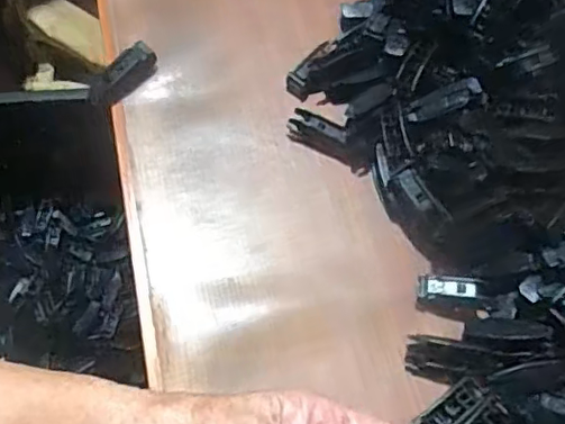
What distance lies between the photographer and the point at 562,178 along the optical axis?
0.40 meters

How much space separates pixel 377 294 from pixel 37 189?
29.48 inches

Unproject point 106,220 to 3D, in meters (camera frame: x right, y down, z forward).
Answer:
(-0.270, 0.013, 0.977)

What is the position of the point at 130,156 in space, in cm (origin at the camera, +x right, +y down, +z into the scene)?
(-10.6, -3.9, 44.7)

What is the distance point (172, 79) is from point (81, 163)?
1.920ft

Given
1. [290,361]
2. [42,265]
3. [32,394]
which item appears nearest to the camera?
[32,394]

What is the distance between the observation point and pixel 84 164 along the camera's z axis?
1.01 meters

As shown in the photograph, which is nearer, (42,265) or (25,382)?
(25,382)

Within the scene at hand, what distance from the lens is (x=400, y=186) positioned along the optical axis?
0.43 meters

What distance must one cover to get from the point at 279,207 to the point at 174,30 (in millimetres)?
174

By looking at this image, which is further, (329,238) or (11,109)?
(11,109)

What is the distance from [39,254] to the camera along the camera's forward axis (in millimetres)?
942

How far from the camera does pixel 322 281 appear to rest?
421 millimetres

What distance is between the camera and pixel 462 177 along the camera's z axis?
0.40 metres

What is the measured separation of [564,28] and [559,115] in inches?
2.81

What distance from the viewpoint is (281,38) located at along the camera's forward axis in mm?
502

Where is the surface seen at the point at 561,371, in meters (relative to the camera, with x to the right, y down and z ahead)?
(0.161, 0.092, 0.388)

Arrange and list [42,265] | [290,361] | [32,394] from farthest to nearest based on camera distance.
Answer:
[42,265] > [290,361] > [32,394]

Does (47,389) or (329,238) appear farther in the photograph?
(329,238)

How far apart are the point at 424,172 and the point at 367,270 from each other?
73 mm

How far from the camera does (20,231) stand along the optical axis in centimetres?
94.8

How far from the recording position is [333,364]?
39.6 cm

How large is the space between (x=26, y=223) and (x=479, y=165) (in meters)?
0.75
